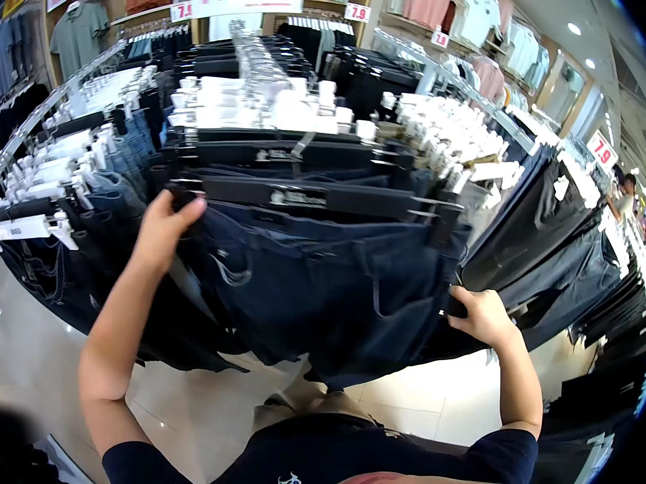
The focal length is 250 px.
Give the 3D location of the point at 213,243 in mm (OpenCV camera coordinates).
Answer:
(-160, 3, 339)

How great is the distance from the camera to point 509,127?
33.5cm

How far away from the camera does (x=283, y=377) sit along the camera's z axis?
3.873 feet

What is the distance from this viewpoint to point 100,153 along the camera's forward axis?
27.5 centimetres

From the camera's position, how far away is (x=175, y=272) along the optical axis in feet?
1.622

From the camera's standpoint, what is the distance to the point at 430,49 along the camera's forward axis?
5.636 ft

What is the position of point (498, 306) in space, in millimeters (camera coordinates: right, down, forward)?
(262, 99, 293)

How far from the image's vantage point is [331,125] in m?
0.365

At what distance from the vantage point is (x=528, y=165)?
3.006ft

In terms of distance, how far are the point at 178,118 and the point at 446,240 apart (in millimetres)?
441

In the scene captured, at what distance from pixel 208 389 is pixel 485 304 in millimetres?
1253

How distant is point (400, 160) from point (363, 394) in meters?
1.362

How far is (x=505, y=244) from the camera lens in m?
1.197

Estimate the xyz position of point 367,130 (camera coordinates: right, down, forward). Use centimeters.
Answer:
(6.5, -15.8, 32.5)

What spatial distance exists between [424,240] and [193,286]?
564 mm

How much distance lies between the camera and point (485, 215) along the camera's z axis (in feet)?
1.776
